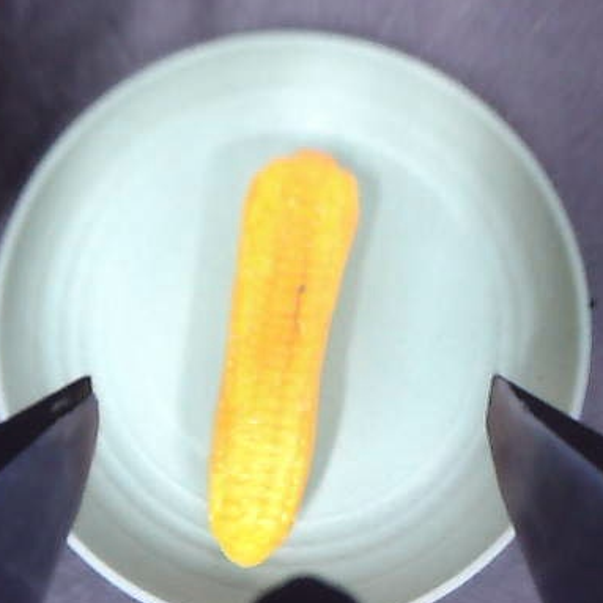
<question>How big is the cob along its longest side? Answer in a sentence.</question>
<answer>The actual length of the cob is close to 135 millimeters.</answer>
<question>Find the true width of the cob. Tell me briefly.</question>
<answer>In reality, the cob is 31 millimeters wide.</answer>
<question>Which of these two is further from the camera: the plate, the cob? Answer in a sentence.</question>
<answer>In terms of distance to the camera, between the plate and the cob the larger belongs to the plate.</answer>
